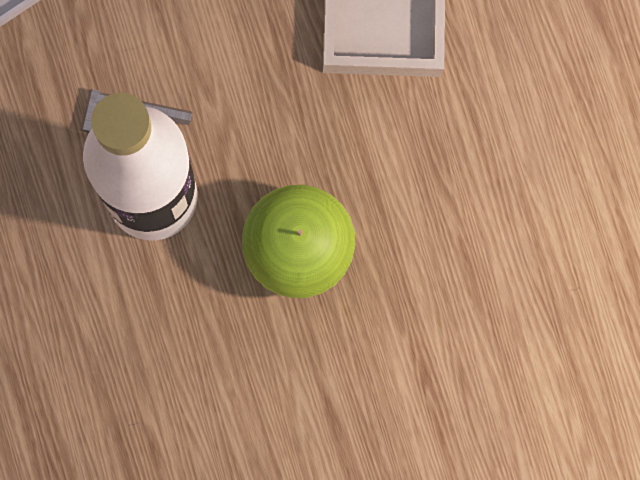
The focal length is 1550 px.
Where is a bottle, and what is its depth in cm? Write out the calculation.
Location: (140, 167)
Edges: (96, 191), (183, 139)
Size in pixels = sqrt((183 - 96)^2 + (191 - 139)^2) = 101 px
Real size ≈ 5.8 cm
Distance = focal length * real size / size in pixels = 1550 * 5.8 / 101 = 89.0 cm
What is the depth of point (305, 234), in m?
0.96
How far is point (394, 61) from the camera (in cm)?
102.5
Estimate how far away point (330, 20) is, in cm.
102.8
